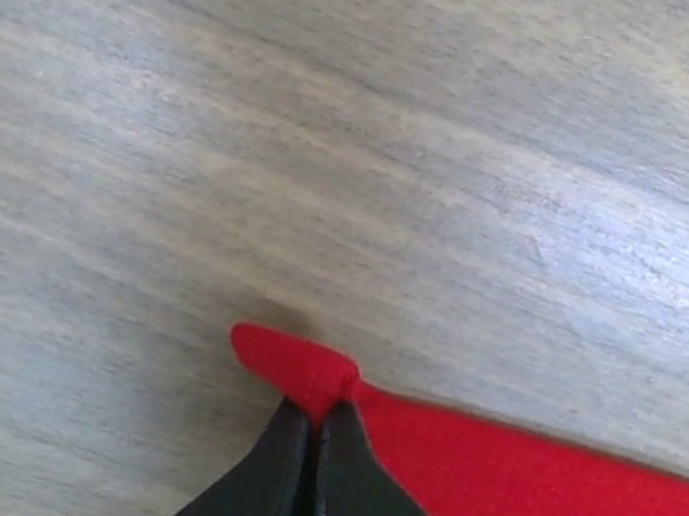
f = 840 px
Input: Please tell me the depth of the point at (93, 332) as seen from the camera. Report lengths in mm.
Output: 145 mm
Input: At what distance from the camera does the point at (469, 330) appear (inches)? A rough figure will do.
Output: 6 in
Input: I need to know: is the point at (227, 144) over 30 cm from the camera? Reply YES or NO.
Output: NO
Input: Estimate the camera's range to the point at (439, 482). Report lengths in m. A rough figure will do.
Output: 0.16 m
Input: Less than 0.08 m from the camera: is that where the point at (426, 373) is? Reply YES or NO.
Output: NO
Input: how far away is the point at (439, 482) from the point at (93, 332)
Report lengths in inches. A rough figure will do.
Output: 3 in
